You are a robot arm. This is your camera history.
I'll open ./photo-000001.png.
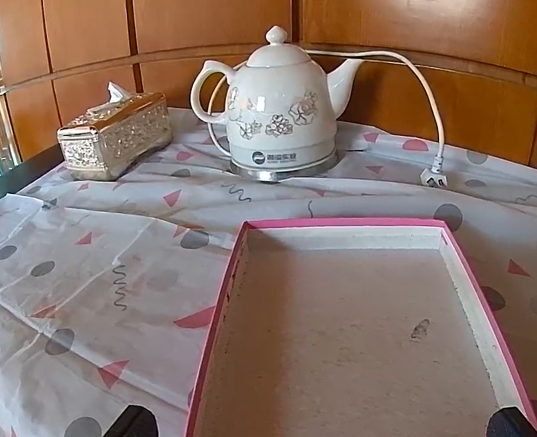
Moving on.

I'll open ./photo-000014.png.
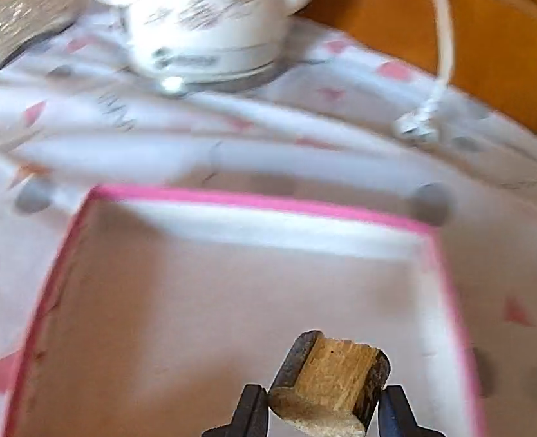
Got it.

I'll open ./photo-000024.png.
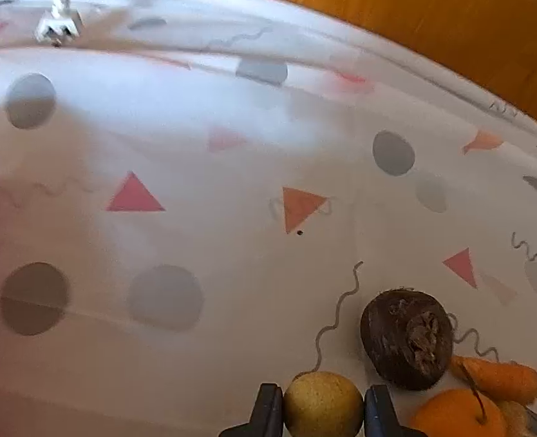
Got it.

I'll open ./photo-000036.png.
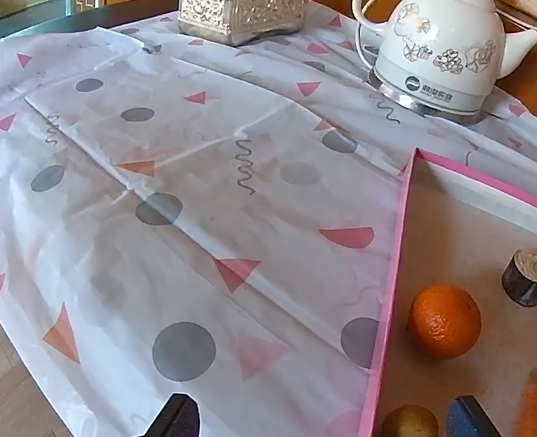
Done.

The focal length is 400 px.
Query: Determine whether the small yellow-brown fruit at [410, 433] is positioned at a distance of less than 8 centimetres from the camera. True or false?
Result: false
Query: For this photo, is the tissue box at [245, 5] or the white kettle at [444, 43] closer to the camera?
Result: the white kettle
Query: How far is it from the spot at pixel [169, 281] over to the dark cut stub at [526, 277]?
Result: ~21.8 centimetres
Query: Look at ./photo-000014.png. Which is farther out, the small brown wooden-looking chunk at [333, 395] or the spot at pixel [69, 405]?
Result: the spot at pixel [69, 405]
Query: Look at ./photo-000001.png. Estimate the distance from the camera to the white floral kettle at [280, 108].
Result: ~47.3 centimetres
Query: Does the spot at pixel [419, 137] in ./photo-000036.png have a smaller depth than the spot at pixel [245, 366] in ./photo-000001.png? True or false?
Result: false
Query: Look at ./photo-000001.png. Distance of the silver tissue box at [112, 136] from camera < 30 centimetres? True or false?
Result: false
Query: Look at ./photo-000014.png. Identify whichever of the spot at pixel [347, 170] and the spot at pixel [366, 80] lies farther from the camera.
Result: the spot at pixel [366, 80]
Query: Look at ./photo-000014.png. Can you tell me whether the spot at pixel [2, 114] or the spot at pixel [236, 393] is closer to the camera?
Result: the spot at pixel [236, 393]
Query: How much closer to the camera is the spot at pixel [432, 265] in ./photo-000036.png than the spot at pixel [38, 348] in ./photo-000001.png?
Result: 4.6 centimetres
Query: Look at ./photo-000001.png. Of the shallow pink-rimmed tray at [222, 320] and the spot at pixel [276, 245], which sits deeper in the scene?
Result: the spot at pixel [276, 245]
